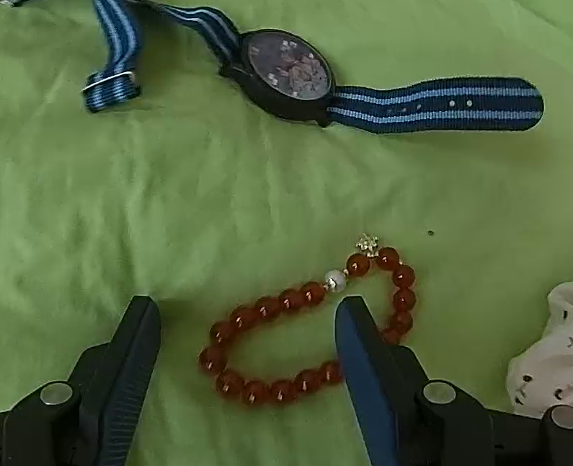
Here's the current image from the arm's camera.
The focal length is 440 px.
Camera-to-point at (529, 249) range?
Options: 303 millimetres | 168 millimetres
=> 168 millimetres
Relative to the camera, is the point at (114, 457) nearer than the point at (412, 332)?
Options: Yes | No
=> Yes
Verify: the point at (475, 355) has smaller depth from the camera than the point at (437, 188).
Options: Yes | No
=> Yes
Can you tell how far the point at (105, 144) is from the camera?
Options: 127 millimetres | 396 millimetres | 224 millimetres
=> 127 millimetres
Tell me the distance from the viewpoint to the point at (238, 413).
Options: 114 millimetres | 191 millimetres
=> 114 millimetres
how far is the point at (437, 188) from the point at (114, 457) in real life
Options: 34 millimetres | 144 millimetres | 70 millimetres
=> 144 millimetres
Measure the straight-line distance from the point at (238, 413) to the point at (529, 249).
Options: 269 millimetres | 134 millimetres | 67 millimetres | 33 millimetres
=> 134 millimetres
